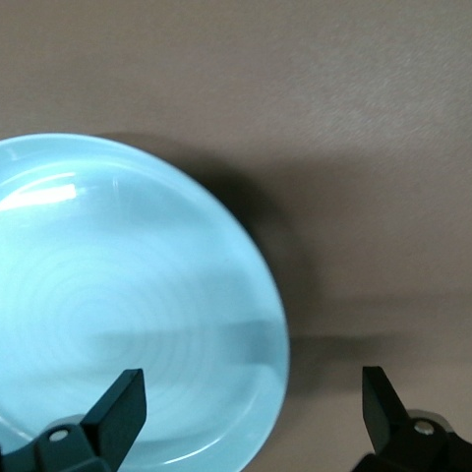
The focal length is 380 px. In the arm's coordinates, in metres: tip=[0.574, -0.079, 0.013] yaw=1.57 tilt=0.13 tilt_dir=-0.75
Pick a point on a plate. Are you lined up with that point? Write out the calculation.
Plate: pixel (110, 305)
Where the gripper would land: (257, 359)
Error right in the image ≈ -0.071 m
Error up in the image ≈ 0.024 m
Image right, in the arm's axes = (cos(yaw), sin(yaw)) = (cos(1.57), sin(1.57)) = (0.001, 1.000)
Image up, in the arm's axes = (-sin(yaw), cos(yaw)) = (-1.000, 0.001)
Move = error right × image right + error up × image up = -0.071 × (0.001, 1.000) + 0.024 × (-1.000, 0.001) = (-0.024, -0.071) m
Goal = tip + move = (0.574, -0.079) + (-0.024, -0.071) = (0.550, -0.150) m
Distance to move = √((-0.024)² + (-0.071)²) = 0.075 m
Lined up (within 0.02 m)? 0.075 ≥ 0.02, so no
